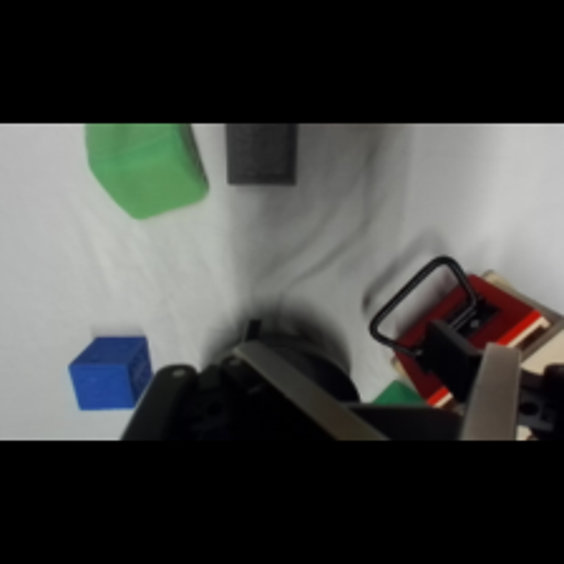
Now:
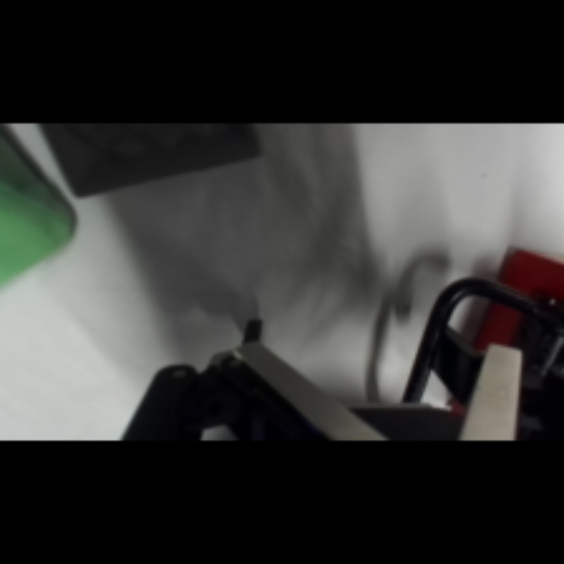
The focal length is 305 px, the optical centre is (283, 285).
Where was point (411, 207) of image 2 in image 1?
[360, 225]
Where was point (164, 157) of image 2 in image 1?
[258, 179]
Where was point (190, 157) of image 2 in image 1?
[266, 181]
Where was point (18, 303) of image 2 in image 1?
[169, 220]
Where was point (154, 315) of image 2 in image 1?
[224, 244]
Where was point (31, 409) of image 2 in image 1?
[153, 273]
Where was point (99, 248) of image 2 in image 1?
[212, 205]
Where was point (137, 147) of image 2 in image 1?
[250, 174]
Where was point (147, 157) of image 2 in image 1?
[252, 178]
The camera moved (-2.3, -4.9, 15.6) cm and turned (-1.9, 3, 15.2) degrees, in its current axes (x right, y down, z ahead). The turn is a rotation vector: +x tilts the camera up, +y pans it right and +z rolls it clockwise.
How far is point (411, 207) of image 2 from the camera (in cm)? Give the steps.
Match in image 1: (360, 225)
Lens distortion: small
With the camera's turn undone = (360, 225) rotated by (1.9, -3, -15.2) degrees = (324, 199)
Parallax in x = 324 − 411 = -87 px
Pixels from centre = 324 − 283 = 41 px
Depth = (focal length × move right − pixels from centre × move ahead) / parallax = (305 × (-2.3) − 41 × 15.6) / (-87) = (-701.5 − 639.6) / (-87) = -1341.1 / (-87) = 15.4 cm
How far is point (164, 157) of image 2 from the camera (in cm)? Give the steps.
Match in image 1: (258, 179)
Lens distortion: small
With the camera's turn undone = (258, 179) rotated by (1.9, -3, -15.2) degrees = (213, 179)
Parallax in x = 213 − 164 = 49 px
Pixels from centre = 213 − 283 = -70 px
Depth = (focal length × move right − pixels from centre × move ahead) / parallax = (305 × (-2.3) − (-70) × 15.6) / 49 = (-701.5 − (-1092)) / 49 = 390.5 / 49 = 8.0 cm
